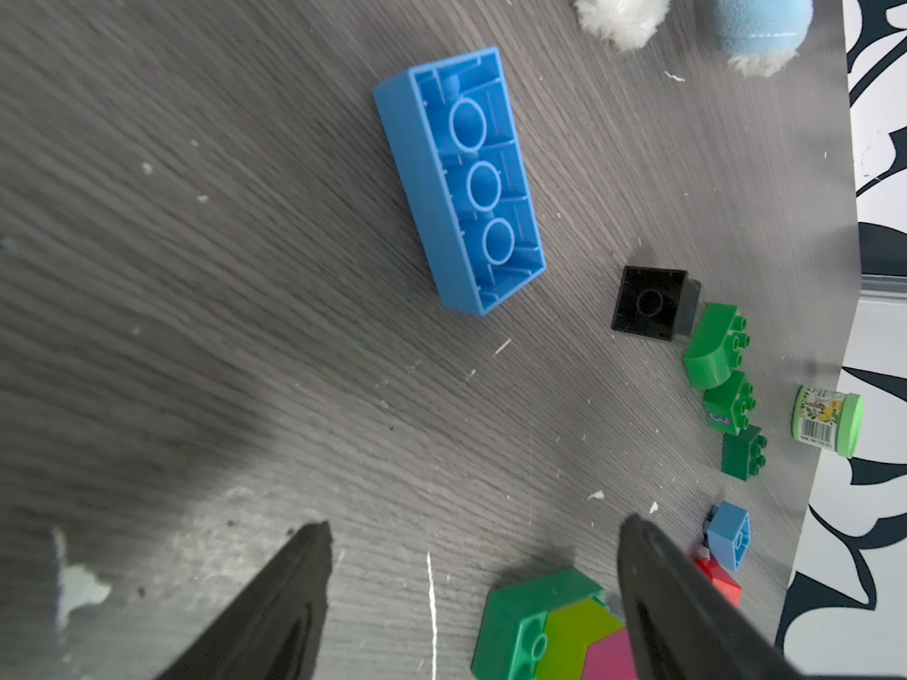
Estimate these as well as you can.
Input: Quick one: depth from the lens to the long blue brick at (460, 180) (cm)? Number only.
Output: 11.9
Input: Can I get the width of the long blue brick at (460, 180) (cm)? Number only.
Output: 3.6
